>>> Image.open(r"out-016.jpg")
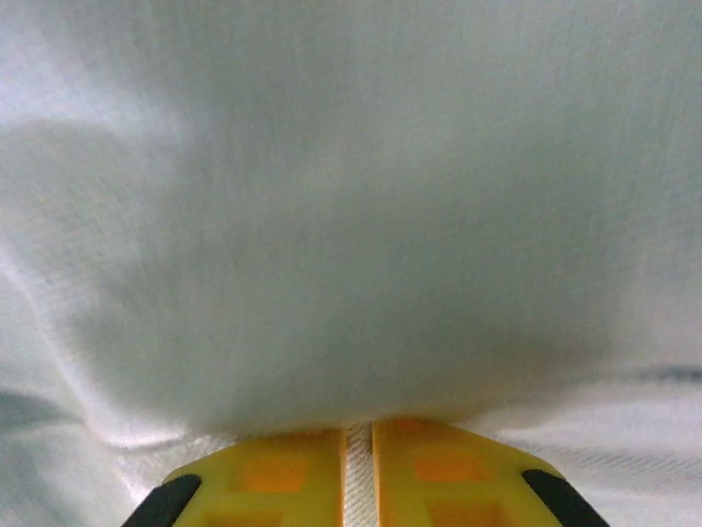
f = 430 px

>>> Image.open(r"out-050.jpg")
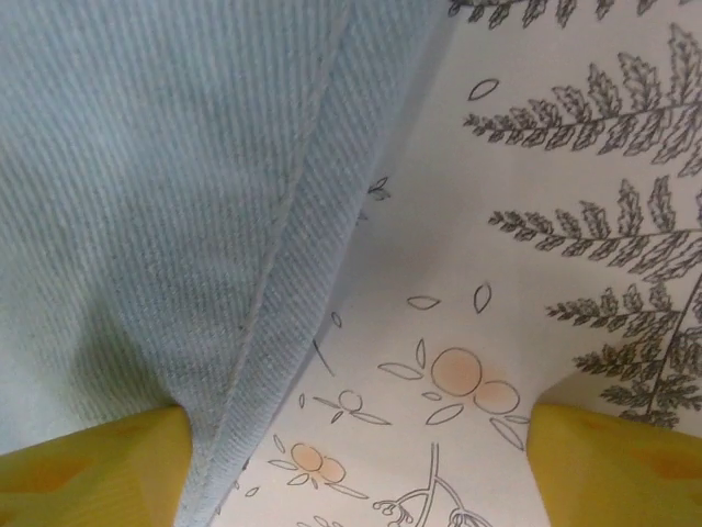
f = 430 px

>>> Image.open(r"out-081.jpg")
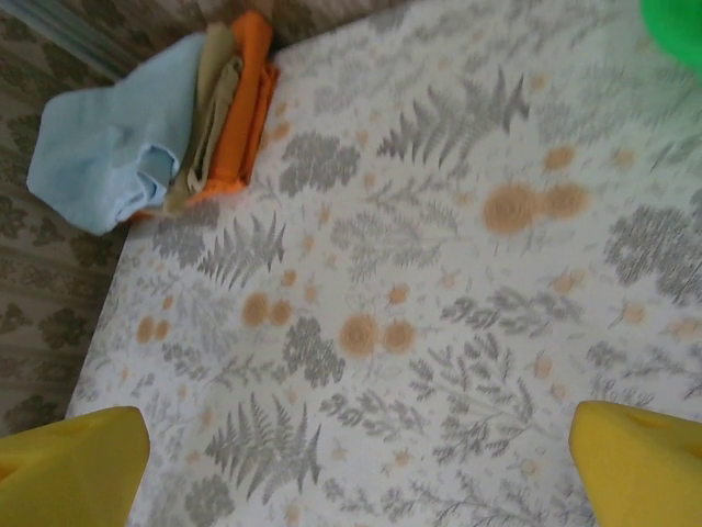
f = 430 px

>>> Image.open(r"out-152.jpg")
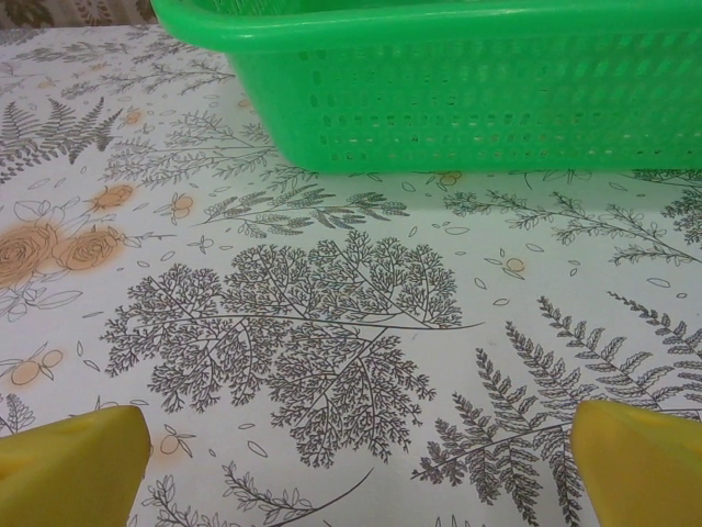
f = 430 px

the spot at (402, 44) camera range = 14.1 centimeters.
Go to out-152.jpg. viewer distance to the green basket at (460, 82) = 16.5 centimeters.
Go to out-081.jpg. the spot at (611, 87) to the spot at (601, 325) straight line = 19.1 centimeters.
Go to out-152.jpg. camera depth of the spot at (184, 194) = 23.9 centimeters.
